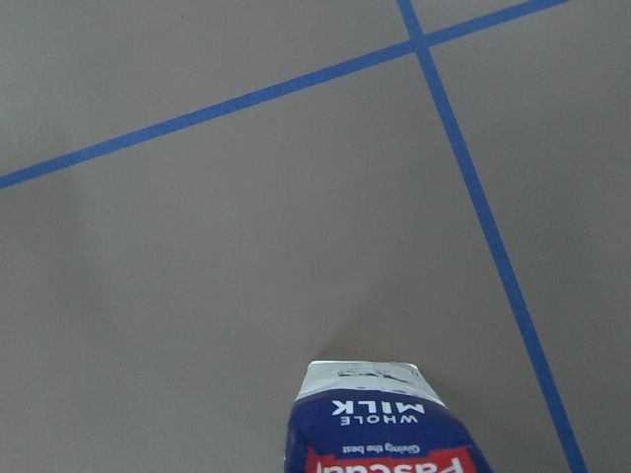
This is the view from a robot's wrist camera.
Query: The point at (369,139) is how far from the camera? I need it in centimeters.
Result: It's about 33.6 cm away.
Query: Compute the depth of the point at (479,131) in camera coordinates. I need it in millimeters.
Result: Depth: 332 mm.
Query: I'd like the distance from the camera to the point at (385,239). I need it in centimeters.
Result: It's roughly 32.7 cm from the lens.
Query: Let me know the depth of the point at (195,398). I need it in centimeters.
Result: About 32.3 cm from the camera.
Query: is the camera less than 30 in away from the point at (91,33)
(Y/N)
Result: Y
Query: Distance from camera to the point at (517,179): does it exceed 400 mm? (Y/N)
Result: N
